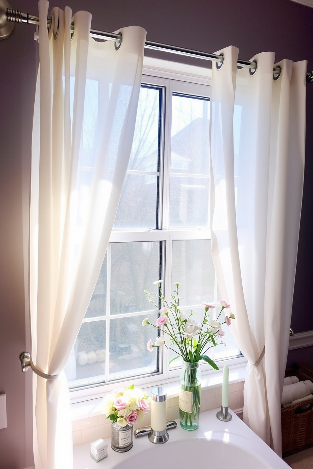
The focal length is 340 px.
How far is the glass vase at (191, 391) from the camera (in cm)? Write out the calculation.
Opposite edges: (189, 362), (189, 430)
Physical size ≈ 28.5 cm
Size in the image = 430 - 362 = 68 px
Distance = focal length × physical size / size in the image = 340 × 28.5 / 68 = 142.5 cm
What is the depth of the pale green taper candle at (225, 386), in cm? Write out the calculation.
Opposite edges: (225, 364), (224, 407)
Physical size ≈ 18.8 cm
Size in the image = √((225 - 224)² + (407 - 364)²) = 43 px
Distance = focal length × physical size / size in the image = 340 × 18.8 / 43 = 148.7 cm
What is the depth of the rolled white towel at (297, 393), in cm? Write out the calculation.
Opposite edges: (281, 397), (312, 387)
Physical size ≈ 16.5 cm
Size in the image = √((312 - 281)² + (397 - 387)²) = 33 px
Distance = focal length × physical size / size in the image = 340 × 16.5 / 33 = 170.0 cm
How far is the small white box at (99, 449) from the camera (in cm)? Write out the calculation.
Opposite edges: (98, 439), (98, 461)
Physical size ≈ 8.6 cm
Size in the image = 461 - 439 = 22 px
Distance = focal length × physical size / size in the image = 340 × 8.6 / 22 = 132.9 cm
